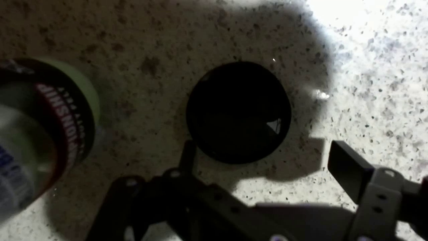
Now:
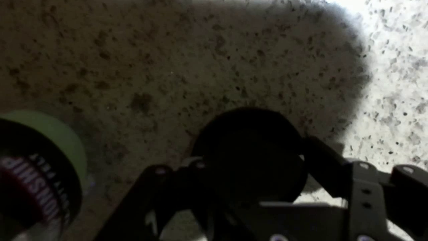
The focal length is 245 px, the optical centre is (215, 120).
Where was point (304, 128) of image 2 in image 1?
[291, 97]
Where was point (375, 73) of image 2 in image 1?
[354, 51]
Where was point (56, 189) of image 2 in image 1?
[76, 119]
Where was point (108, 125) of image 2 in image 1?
[119, 83]
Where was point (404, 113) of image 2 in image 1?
[379, 90]
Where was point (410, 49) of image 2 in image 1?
[386, 31]
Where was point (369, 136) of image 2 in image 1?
[348, 109]
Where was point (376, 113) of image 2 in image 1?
[355, 88]
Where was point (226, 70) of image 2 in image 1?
[226, 40]
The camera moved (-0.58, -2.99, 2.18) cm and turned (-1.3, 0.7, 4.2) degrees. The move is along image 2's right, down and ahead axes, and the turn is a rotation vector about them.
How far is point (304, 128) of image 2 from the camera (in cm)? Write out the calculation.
In image 1: (291, 97)
Lens distortion: small
Corrected for the turn = (291, 97) rotated by (1.3, -0.7, -4.2) degrees = (286, 86)
Disparity in y = 86 - 128 = -42 px
Pixels from centre = 86 - 120 = -34 px
Depth = (focal length * move down - pixels from centre * move ahead) / disparity = (245 * (-2.99) - (-34) * 2.18) / (-42) = (-732.55 - (-74.12)) / (-42) = -658.43 / (-42) = 15.7 cm
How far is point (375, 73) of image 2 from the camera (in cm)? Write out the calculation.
In image 1: (354, 51)
Lens distortion: small
Corrected for the turn = (354, 51) rotated by (1.3, -0.7, -4.2) degrees = (345, 36)
Disparity in y = 36 - 73 = -37 px
Pixels from centre = 36 - 120 = -84 px
Depth = (focal length * move down - pixels from centre * move ahead) / disparity = (245 * (-2.99) - (-84) * 2.18) / (-37) = (-732.55 - (-183.12)) / (-37) = -549.43 / (-37) = 14.8 cm
